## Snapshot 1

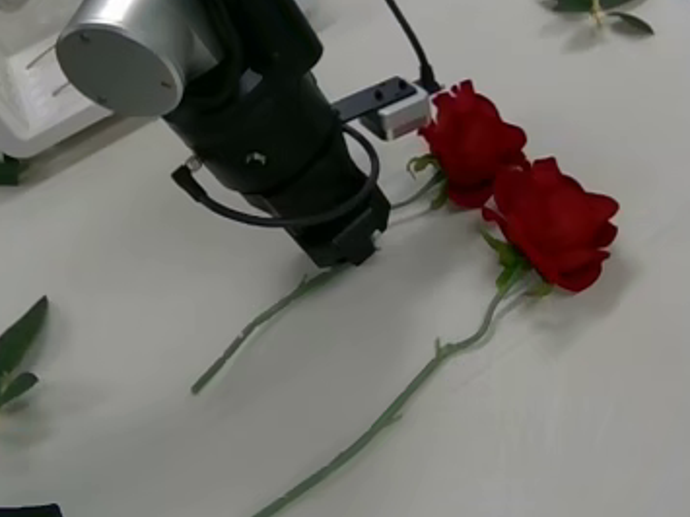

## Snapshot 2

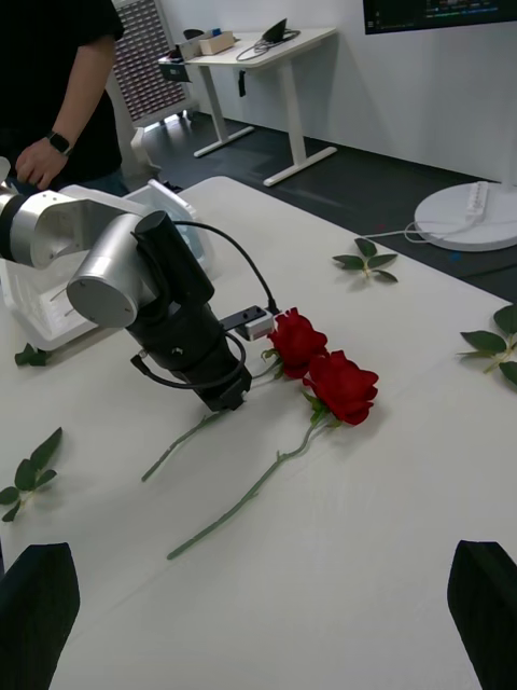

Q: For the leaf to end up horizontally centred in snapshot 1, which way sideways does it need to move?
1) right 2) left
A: 1
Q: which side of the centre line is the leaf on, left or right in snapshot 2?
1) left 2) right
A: 1
